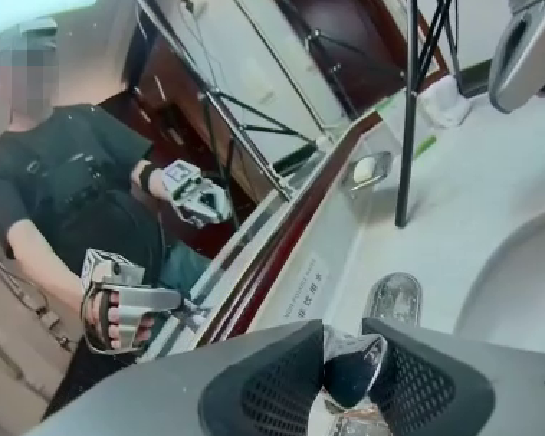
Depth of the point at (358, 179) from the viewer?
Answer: 31.2 cm
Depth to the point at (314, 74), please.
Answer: 68.3 cm
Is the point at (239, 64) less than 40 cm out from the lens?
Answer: No
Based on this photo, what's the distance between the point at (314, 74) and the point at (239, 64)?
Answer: 31.1 cm
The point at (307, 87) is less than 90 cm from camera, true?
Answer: Yes
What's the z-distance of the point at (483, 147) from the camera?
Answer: 26.2 cm
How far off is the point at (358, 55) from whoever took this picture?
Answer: 58.0 cm
